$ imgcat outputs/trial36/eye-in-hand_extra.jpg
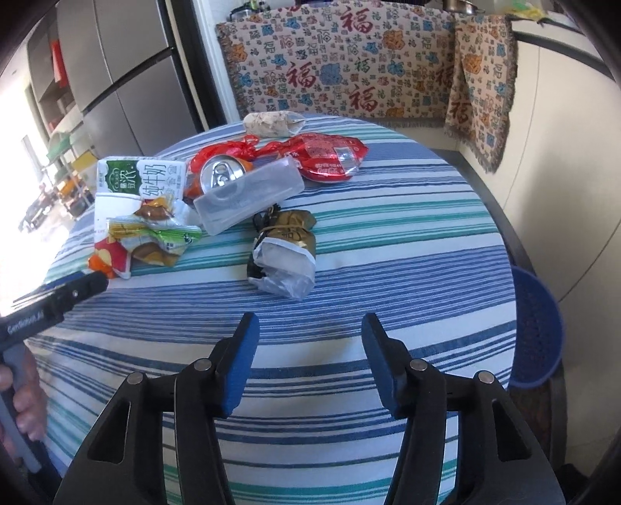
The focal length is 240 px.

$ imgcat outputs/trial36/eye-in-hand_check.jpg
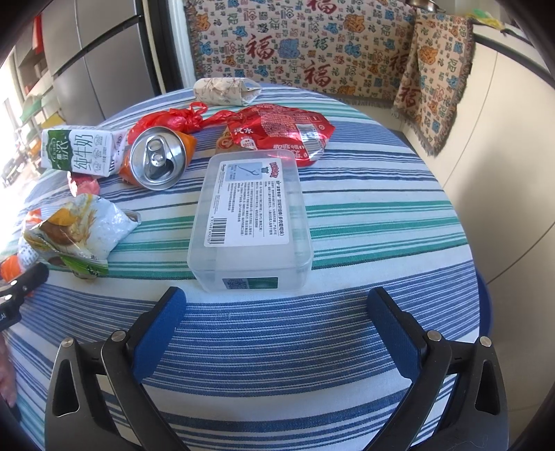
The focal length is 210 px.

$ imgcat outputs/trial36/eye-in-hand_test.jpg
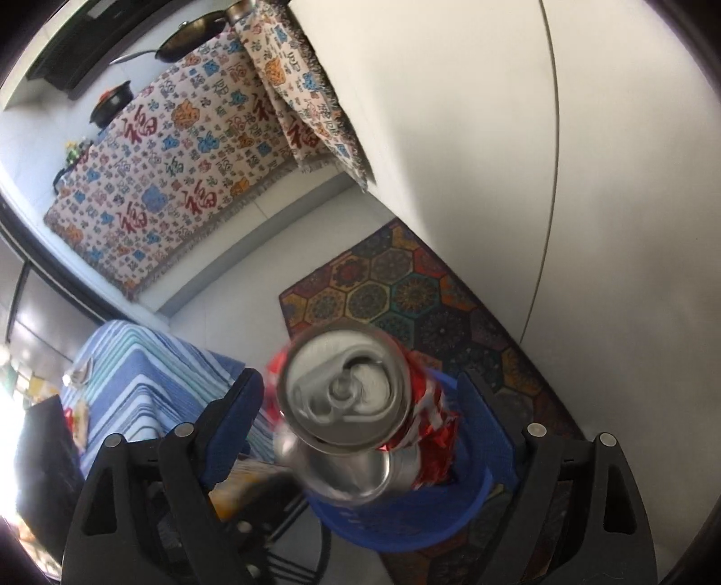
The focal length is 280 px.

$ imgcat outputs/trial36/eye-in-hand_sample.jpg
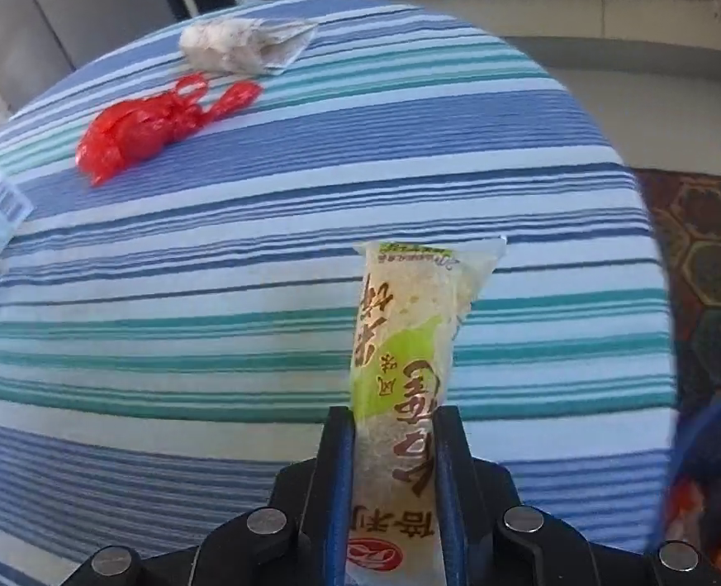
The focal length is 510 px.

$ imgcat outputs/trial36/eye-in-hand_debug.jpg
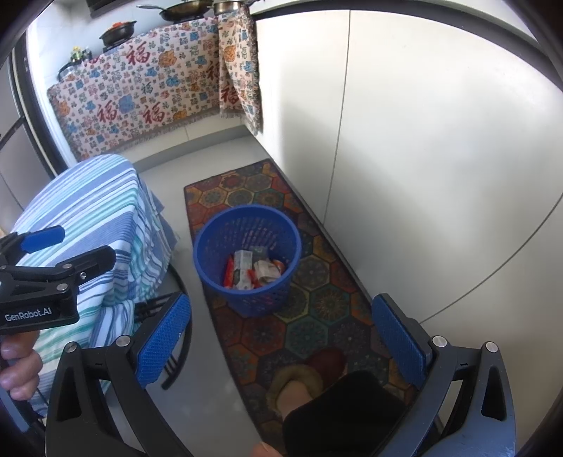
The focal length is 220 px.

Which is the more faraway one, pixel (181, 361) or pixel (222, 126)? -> Probably pixel (222, 126).
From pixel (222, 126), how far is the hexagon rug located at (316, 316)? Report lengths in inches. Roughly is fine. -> I get 42 inches.
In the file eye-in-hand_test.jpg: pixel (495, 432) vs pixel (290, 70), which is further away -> It's pixel (290, 70).
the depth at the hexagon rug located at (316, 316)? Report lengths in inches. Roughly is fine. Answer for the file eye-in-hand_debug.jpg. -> Maybe 24 inches.
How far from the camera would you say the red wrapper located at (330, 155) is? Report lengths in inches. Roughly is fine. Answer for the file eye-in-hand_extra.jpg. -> About 9 inches from the camera.
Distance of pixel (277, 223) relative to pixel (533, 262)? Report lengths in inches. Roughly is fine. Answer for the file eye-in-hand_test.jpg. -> That's roughly 37 inches.
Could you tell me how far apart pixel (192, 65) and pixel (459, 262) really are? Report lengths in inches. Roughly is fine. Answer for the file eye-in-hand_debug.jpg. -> 48 inches or so.
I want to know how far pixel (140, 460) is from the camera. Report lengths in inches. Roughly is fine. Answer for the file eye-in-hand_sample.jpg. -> Close to 7 inches.
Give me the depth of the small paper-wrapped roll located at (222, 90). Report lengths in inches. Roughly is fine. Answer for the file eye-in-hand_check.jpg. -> Depth: 9 inches.
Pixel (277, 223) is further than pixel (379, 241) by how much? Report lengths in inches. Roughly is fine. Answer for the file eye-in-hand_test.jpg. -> Roughly 7 inches farther from the camera.
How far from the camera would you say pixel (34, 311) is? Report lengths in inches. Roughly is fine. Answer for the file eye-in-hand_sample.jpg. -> Maybe 10 inches.
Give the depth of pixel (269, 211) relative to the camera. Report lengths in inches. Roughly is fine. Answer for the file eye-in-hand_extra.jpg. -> Close to 8 inches.
